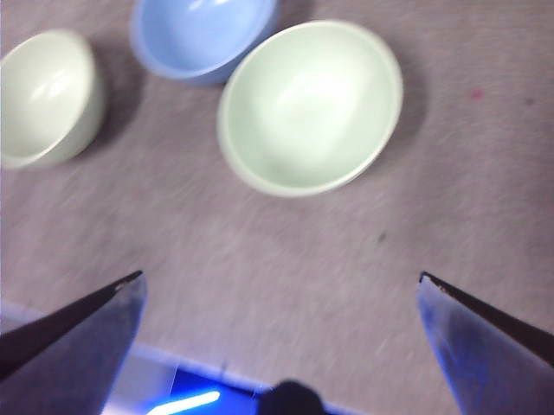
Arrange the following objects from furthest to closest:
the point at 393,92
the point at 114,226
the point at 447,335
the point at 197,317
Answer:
1. the point at 114,226
2. the point at 197,317
3. the point at 393,92
4. the point at 447,335

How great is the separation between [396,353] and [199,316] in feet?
0.529

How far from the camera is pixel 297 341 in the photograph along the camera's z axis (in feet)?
0.993

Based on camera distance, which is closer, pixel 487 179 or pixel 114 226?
pixel 487 179

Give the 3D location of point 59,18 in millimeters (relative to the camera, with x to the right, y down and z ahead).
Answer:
(-270, -226, 469)

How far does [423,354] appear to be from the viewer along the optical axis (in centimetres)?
27.9

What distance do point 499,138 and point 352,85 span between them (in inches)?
4.76

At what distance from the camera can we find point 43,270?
1.271ft

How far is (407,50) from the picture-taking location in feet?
1.095

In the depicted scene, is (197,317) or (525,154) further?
(197,317)

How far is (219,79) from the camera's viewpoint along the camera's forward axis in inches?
13.67

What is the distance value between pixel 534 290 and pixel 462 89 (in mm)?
160

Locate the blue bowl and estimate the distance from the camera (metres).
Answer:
(203,35), 0.397 metres

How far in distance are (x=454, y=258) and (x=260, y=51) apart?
221 millimetres

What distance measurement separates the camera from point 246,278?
0.328 meters

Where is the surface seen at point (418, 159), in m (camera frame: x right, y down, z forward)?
(0.107, -0.037, 0.311)

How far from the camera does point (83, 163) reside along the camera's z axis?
40.6 cm

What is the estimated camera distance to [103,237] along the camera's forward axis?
0.377 meters
